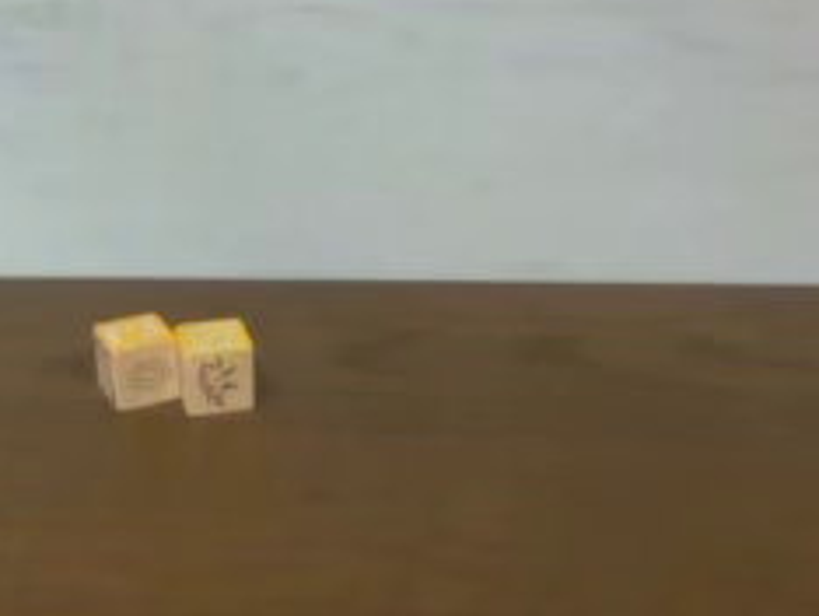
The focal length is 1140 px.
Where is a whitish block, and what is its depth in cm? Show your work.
Position in the image: (215, 337)
Edges: (213, 320), (220, 410)
Size in pixels = √((220 - 213)² + (410 - 320)²) = 90 px
Real size ≈ 3.9 cm
Depth = focal length · real size / size in pixels = 1140 · 3.9 / 90 = 49.4 cm
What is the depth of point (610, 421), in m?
0.47
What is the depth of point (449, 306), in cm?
57.3
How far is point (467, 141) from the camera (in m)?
0.56
